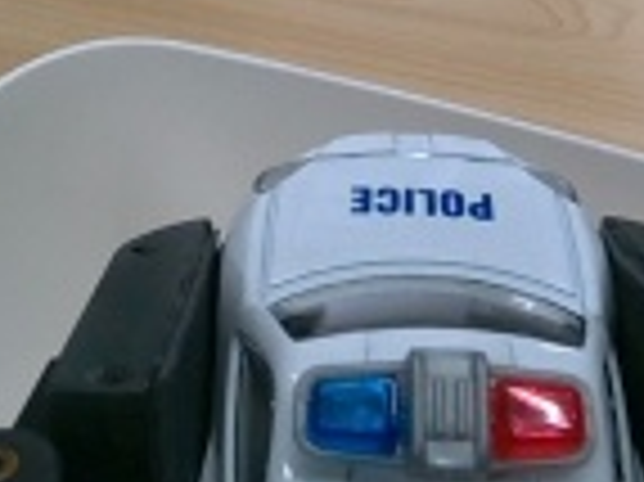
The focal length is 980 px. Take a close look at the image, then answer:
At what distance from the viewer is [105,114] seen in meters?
0.230

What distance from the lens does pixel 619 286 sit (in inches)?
3.65

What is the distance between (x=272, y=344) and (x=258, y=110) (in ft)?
0.463

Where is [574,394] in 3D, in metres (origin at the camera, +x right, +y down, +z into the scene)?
(0.021, 0.013, 0.080)

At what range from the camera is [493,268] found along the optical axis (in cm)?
8.8

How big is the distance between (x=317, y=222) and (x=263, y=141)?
0.137 metres

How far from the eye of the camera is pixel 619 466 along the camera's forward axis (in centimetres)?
8.2

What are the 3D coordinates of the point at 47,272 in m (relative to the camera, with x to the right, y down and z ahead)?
(-0.069, 0.008, 0.245)

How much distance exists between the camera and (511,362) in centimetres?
8.1

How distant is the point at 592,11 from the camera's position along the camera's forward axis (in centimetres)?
43.4

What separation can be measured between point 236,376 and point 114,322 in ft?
0.041

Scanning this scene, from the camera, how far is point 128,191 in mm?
249

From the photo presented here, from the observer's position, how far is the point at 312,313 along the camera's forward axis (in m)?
0.086

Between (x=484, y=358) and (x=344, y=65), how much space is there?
359 millimetres

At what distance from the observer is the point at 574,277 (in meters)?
0.089

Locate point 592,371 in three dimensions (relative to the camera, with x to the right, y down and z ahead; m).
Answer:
(0.023, 0.011, 0.083)

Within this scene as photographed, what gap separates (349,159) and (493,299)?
2.1cm

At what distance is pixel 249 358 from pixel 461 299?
0.064ft
